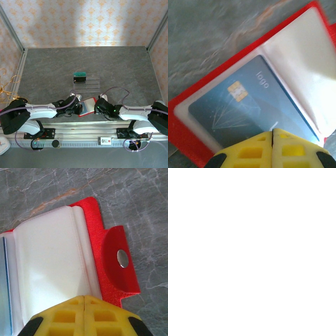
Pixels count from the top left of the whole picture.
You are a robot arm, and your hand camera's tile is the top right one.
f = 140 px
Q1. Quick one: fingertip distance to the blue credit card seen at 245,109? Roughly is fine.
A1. That's about 1 inch.

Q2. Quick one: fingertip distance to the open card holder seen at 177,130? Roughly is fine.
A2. That's about 2 inches.

